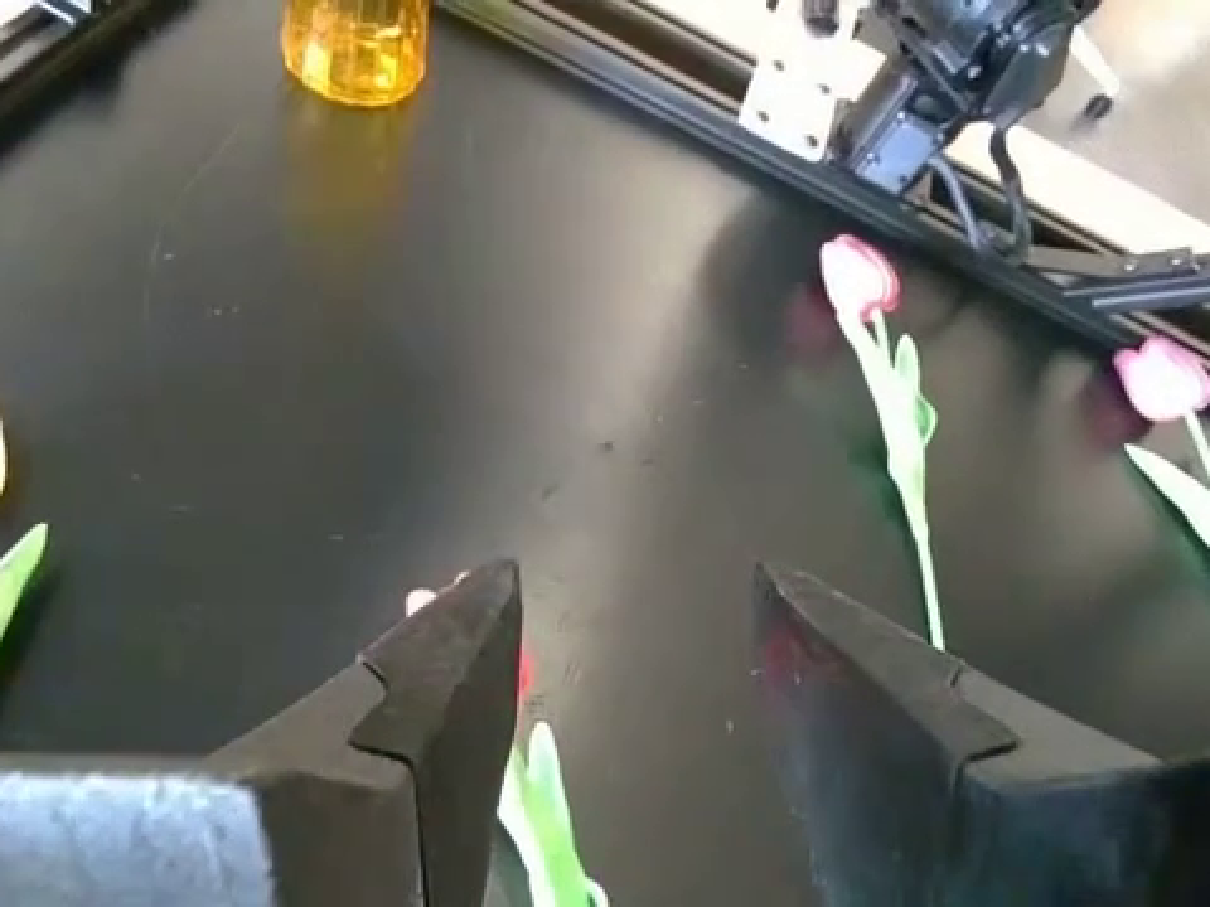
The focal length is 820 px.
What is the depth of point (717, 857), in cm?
27.2
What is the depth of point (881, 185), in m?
0.444
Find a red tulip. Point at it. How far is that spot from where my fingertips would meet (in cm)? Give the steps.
Where the fingertips would meet: pixel (645, 603), depth ≈ 11.0 cm
Red tulip: pixel (1165, 379), depth ≈ 43.9 cm
Forward = object depth − fingertip depth = 43.9 − 11.0 = 32.9 cm
Right of the fingertips ≈ 31.3 cm
Down from the fingertips ≈ -6.3 cm
Straight-line distance = √(forward² + right² + down²) = √(32.9² + 31.3² + (-6.3)²) = 45.8 cm
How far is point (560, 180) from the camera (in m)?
0.408
